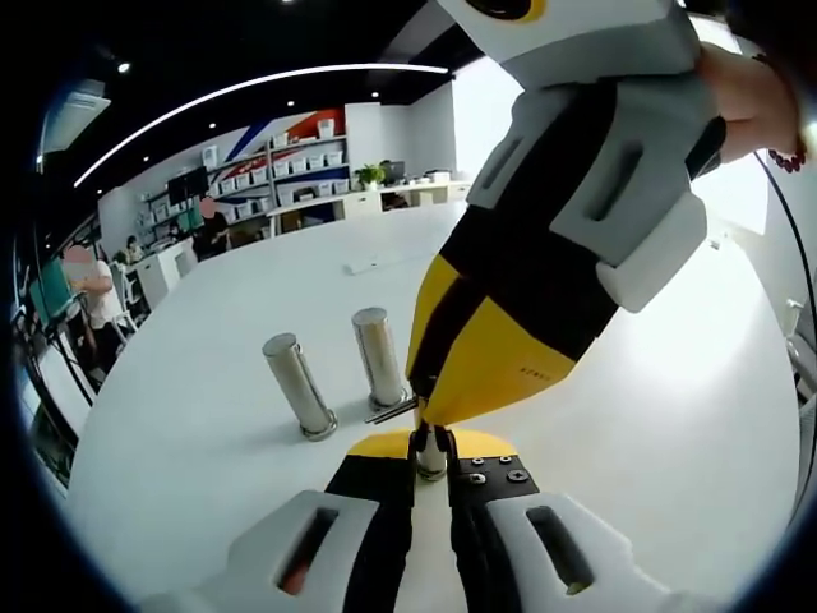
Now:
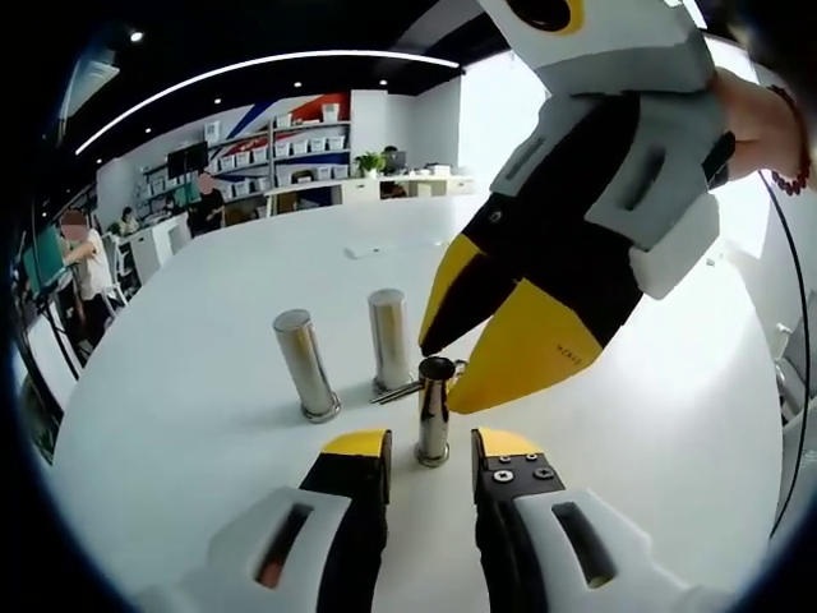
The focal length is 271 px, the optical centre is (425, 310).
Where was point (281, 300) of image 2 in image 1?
[277, 322]
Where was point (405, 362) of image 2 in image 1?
[396, 379]
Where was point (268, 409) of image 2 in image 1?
[269, 429]
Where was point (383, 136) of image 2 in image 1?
[380, 147]
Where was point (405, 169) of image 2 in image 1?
[404, 179]
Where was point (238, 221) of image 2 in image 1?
[243, 243]
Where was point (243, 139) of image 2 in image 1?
[241, 161]
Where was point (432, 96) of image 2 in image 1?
[425, 103]
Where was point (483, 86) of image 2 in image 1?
[474, 88]
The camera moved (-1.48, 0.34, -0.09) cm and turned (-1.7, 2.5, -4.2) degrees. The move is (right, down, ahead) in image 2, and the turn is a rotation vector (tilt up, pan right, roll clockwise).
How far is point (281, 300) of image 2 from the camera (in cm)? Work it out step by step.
Same point in image 1: (277, 322)
Lens distortion: too large to triangulate
Depth: about 26.8 cm
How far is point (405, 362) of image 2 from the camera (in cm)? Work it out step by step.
Same point in image 1: (396, 379)
Lens distortion: small
Corrected for the turn = (396, 379) rotated by (1.7, -2.5, 4.2) degrees = (380, 368)
Disparity in x = 380 - 405 = -25 px
Pixels from centre = 380 - 425 = -45 px
Depth = (focal length * move right - pixels from centre * move ahead) / disparity = (271 * (-1.48) - (-45) * (-0.09)) / (-25) = (-401.08 - 4.05) / (-25) = -405.13 / (-25) = 16.2 cm
